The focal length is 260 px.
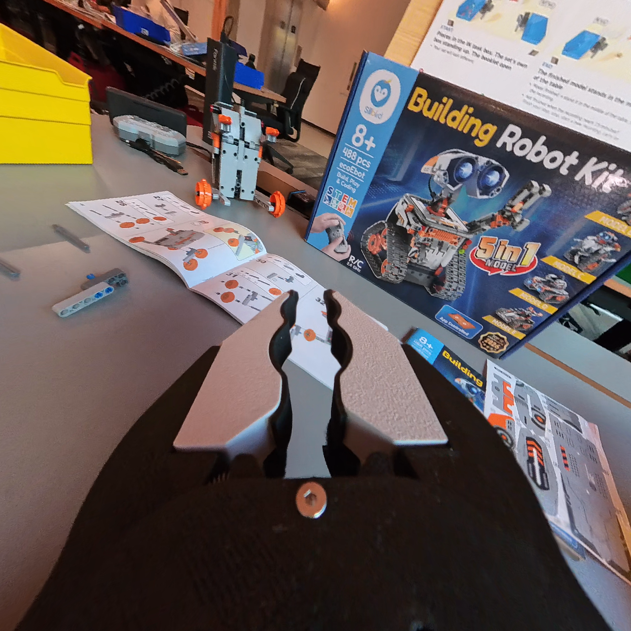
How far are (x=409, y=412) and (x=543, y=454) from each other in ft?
0.905

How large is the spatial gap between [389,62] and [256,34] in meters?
6.965

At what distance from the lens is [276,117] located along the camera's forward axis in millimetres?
2822

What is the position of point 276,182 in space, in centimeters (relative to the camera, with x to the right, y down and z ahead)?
(-8.4, -28.9, 57.6)

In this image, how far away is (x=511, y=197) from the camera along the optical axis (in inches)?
10.37

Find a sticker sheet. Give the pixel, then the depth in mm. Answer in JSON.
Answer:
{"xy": [553, 454], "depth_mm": 251}

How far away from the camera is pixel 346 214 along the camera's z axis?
360 millimetres

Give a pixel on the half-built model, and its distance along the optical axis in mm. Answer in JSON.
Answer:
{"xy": [237, 160], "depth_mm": 397}

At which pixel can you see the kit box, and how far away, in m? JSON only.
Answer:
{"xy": [478, 211], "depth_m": 0.282}

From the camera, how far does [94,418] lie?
15.7cm

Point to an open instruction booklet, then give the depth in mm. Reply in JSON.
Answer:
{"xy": [177, 239], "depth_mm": 290}

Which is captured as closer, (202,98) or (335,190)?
(335,190)

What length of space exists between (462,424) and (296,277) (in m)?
0.273

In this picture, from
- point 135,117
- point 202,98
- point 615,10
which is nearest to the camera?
point 615,10

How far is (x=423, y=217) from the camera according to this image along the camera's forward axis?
0.312 m

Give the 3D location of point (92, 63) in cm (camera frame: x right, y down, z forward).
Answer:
(-225.4, -254.7, 268.0)

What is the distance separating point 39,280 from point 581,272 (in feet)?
1.594

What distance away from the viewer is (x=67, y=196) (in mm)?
303

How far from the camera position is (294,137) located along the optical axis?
2873mm

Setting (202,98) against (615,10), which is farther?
(202,98)

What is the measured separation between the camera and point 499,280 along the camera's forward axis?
29.9 cm
